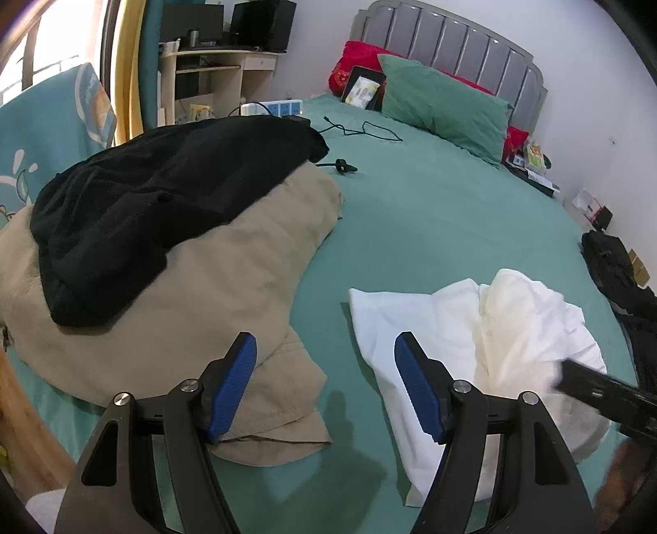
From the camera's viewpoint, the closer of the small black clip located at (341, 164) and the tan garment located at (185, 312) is the tan garment.
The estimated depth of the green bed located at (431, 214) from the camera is 371mm.
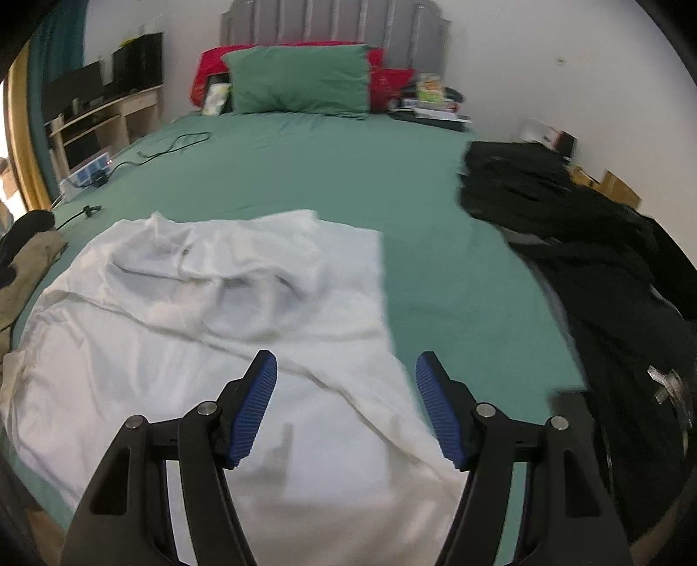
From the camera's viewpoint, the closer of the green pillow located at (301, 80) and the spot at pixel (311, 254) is the spot at pixel (311, 254).
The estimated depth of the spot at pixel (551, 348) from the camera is 247mm.
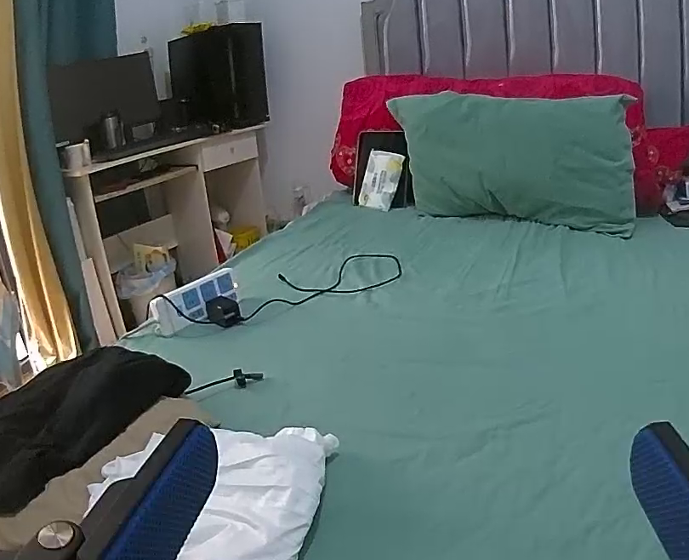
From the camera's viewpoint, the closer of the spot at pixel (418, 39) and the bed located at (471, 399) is the bed located at (471, 399).
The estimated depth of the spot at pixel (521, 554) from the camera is 418mm.
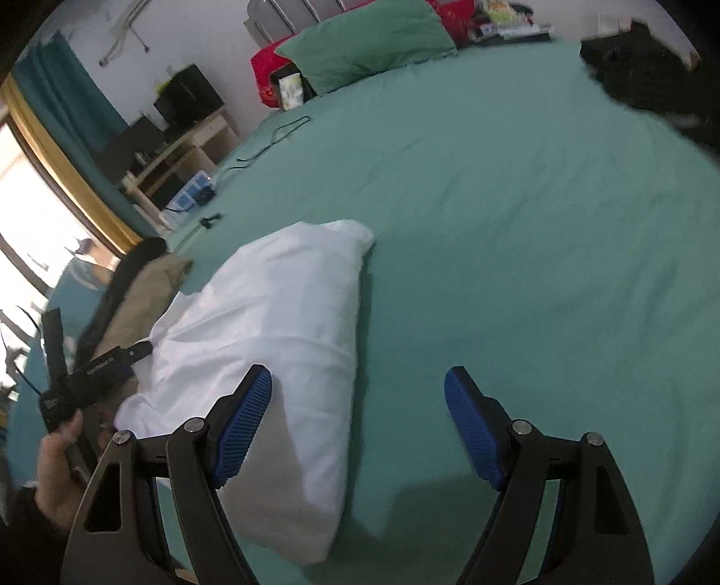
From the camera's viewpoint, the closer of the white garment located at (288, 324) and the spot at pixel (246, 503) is the spot at pixel (246, 503).
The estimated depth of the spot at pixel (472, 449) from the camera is 77mm.
